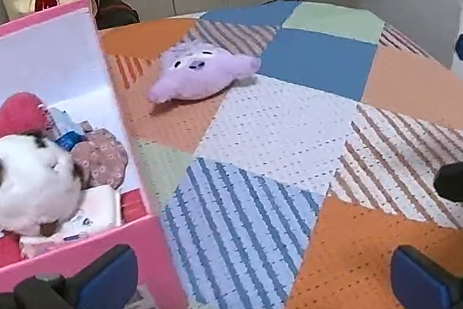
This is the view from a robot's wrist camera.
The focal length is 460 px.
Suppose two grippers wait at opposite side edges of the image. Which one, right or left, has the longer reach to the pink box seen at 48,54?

right

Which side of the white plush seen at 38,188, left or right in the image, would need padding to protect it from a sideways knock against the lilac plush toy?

right

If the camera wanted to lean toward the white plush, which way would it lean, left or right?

left

